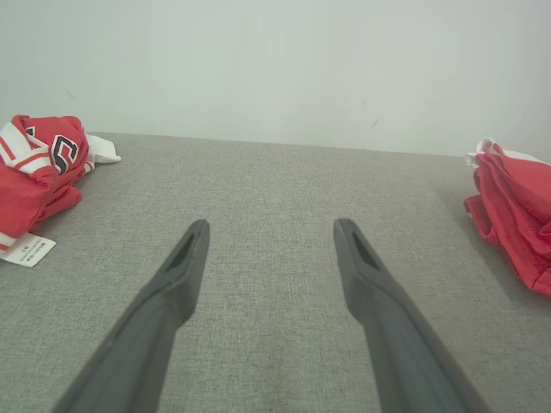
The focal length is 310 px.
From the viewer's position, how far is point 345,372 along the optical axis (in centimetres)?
17.4

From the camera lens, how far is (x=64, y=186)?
0.884 feet

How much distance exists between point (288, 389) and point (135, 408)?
0.129m

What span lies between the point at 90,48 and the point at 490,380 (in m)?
0.692

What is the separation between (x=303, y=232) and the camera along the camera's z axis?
0.871ft

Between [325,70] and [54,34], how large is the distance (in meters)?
0.479

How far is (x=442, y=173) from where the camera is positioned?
1.312 ft

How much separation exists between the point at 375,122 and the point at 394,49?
131 mm

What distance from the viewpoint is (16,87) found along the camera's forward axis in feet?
1.812

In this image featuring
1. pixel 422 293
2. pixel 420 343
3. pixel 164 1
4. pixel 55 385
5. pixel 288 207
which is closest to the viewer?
pixel 420 343

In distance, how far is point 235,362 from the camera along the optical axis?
173mm

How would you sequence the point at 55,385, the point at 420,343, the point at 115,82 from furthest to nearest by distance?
the point at 115,82
the point at 55,385
the point at 420,343

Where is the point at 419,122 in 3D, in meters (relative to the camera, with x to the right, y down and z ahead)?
(0.293, -0.169, 0.629)

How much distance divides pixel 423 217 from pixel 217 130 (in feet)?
1.437

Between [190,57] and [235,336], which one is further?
[190,57]

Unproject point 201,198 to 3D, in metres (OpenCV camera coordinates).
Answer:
(-0.071, -0.008, 0.297)

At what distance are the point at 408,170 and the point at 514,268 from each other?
18.5 centimetres

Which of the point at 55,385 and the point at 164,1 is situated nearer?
the point at 55,385

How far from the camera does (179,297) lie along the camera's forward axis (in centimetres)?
7.9

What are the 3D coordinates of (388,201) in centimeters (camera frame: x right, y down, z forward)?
(11.9, -0.5, 32.3)

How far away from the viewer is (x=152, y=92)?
0.574 metres

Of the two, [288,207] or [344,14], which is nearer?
[288,207]

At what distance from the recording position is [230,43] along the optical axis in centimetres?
54.3
